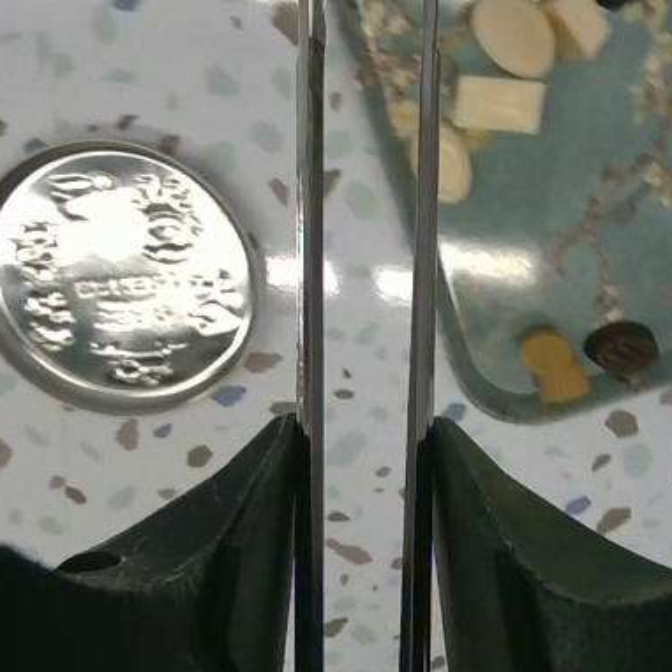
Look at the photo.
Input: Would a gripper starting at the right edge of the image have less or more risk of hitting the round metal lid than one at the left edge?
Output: less
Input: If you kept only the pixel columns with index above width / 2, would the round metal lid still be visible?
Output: no
